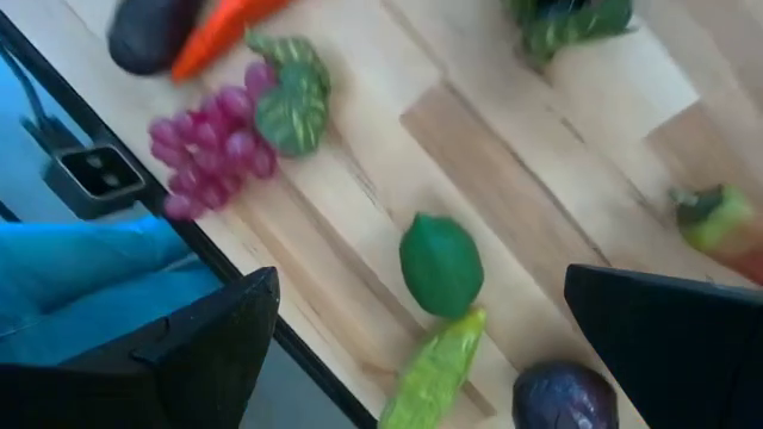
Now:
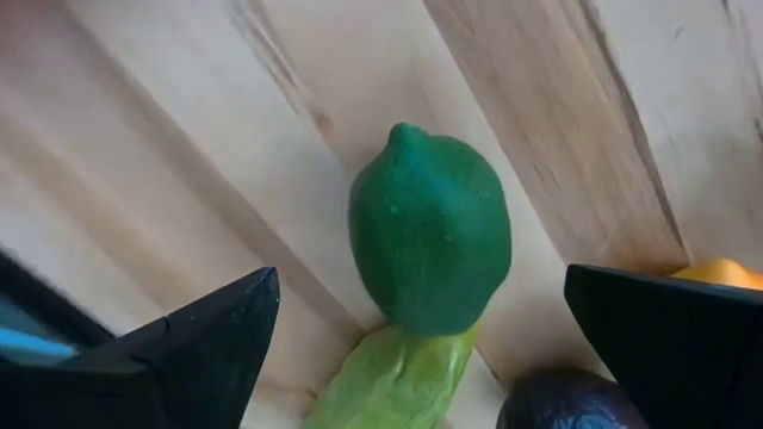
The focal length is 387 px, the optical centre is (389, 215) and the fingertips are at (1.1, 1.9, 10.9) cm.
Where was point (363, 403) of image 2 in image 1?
[415, 363]
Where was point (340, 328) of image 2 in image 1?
[410, 329]
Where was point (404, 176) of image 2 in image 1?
[419, 236]
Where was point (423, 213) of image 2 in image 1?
[426, 254]
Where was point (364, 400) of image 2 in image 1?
[416, 361]
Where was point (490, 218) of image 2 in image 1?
[465, 255]
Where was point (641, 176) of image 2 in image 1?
[569, 229]
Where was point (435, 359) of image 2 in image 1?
[455, 336]
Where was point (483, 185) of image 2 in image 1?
[459, 239]
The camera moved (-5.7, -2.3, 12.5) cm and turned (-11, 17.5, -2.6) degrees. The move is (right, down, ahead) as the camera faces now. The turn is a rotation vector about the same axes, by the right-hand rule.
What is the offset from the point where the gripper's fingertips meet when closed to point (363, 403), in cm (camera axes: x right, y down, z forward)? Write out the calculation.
Match in image 1: (415, 363)
Lens distortion: small
Without the rotation = (415, 363) rotated by (11, -17.5, 2.6) degrees = (291, 284)
Shift in y = 284 - 403 = -119 px
Pixels from centre = 284 - 215 = 69 px
Depth = (focal length × move down - pixels from centre × move ahead) / shift = (387 × (-2.3) - 69 × 12.5) / (-119) = (-890.1 - 862.5) / (-119) = -1752.6 / (-119) = 14.7 cm
Right of the camera = (x - centre x) × depth / focal length = (363 - 389) × 14.7 / 387 = -1.0 cm
Down from the camera = (y - centre y) × depth / focal length = (403 - 215) × 14.7 / 387 = 7.1 cm
Offset = (right, down, depth) - fingertips = (-1.0, 7.1, 14.7) - (1.1, 1.9, 10.9) = (-2.1, 5.2, 3.8) cm
Between the fingers? no
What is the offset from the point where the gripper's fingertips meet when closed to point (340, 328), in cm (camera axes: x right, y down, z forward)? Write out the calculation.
Match in image 1: (410, 329)
Lens distortion: small
Without the rotation = (410, 329) rotated by (11, -17.5, 2.6) degrees = (287, 252)
Shift in y = 252 - 328 = -76 px
Pixels from centre = 252 - 215 = 37 px
Depth = (focal length × move down - pixels from centre × move ahead) / shift = (387 × (-2.3) - 37 × 12.5) / (-76) = (-890.1 - 462.5) / (-76) = -1352.6 / (-76) = 17.8 cm
Right of the camera = (x - centre x) × depth / focal length = (340 - 389) × 17.8 / 387 = -2.3 cm
Down from the camera = (y - centre y) × depth / focal length = (328 - 215) × 17.8 / 387 = 5.2 cm
Offset = (right, down, depth) - fingertips = (-2.3, 5.2, 17.8) - (1.1, 1.9, 10.9) = (-3.4, 3.3, 6.9) cm
Between the fingers? no
